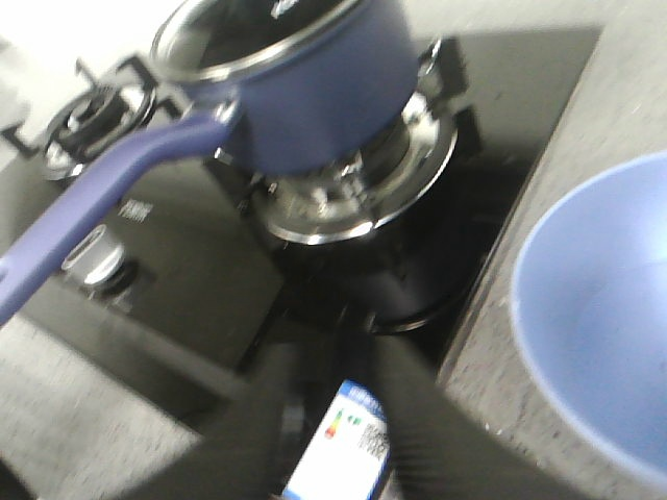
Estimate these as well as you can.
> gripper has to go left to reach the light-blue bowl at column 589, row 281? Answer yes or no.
No
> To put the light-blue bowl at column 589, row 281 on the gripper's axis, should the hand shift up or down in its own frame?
Down
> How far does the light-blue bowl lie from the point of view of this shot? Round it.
0.28 metres
